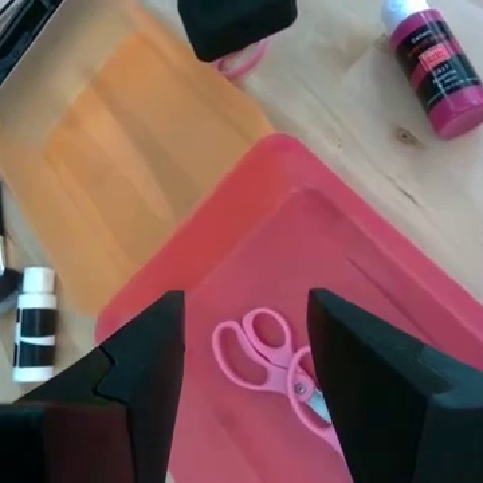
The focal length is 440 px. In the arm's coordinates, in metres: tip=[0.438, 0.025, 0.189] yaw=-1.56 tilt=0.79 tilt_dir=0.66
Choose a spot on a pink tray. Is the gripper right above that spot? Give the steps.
Pink tray: pixel (376, 290)
Where the gripper would land: (396, 334)
Offset right in the picture: about -0.010 m
Offset up in the picture: about 0.027 m
Picture right, in the arm's axes = (cos(yaw), sin(yaw)) = (cos(-1.56), sin(-1.56)) = (0.011, -1.000)
Picture up, in the arm's axes = (-sin(yaw), cos(yaw)) = (1.000, 0.011)
Move = offset right * picture right + offset up * picture up = -0.010 * (0.011, -1.000) + 0.027 * (1.000, 0.011) = (0.027, 0.010) m
Goal = tip + move = (0.438, 0.025) + (0.027, 0.010) = (0.465, 0.035) m
Length of the move = sqrt(0.027^2 + 0.010^2) = 0.029 m
Lined up (within 0.02 m)? 0.029 >= 0.02, so no
